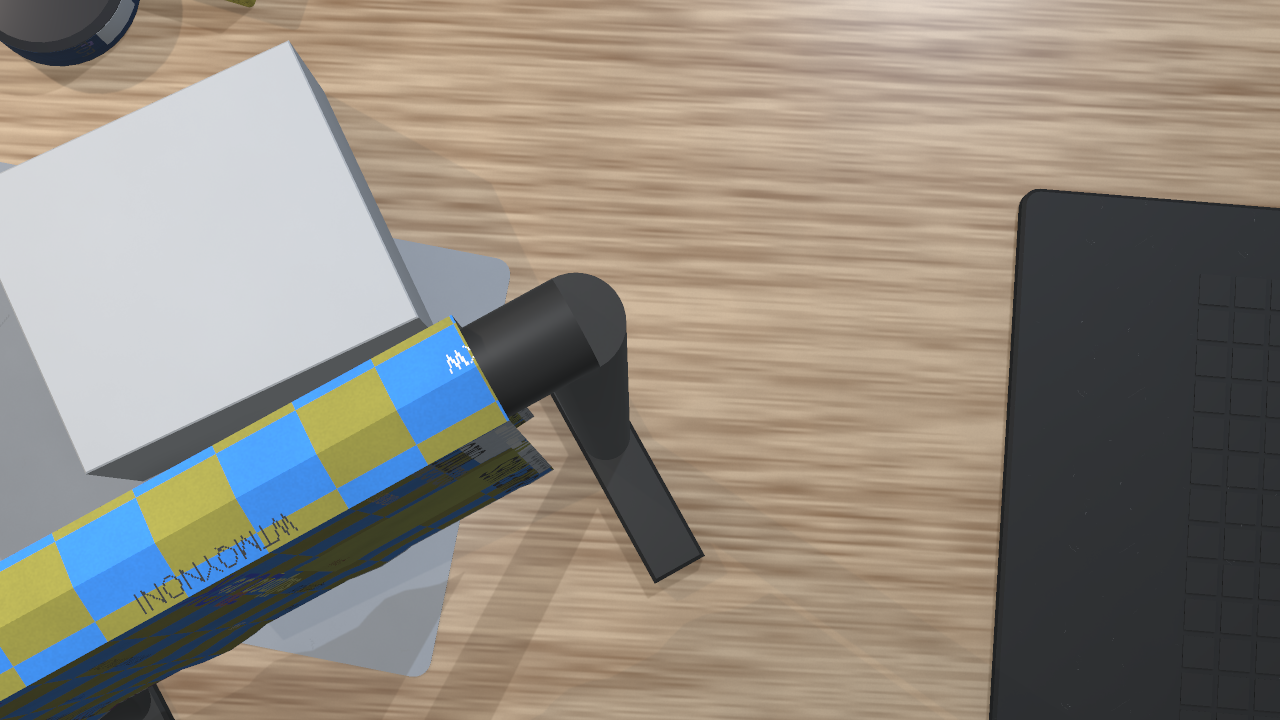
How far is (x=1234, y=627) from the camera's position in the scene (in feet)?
2.870

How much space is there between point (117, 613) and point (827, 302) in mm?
555

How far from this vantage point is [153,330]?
2.643 feet

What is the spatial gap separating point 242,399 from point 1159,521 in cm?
47.1

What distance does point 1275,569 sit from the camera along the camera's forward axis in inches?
34.57

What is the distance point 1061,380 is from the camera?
0.889 m

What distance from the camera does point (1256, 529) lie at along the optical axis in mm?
881

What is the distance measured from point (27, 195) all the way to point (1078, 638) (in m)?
0.571

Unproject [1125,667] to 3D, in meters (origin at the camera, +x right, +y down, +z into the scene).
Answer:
(0.251, 0.159, 0.873)

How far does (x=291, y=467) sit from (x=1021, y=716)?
56.3 centimetres

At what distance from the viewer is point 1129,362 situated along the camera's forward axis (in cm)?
89.0

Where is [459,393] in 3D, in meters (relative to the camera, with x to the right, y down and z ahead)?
(-0.044, 0.008, 0.412)

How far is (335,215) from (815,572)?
1.017 feet

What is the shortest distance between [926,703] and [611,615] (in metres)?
0.171

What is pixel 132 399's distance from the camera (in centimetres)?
80.2

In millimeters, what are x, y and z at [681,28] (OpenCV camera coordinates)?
(23, -181, 921)

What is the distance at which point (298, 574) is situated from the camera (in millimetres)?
487

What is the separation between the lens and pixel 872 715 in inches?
34.73
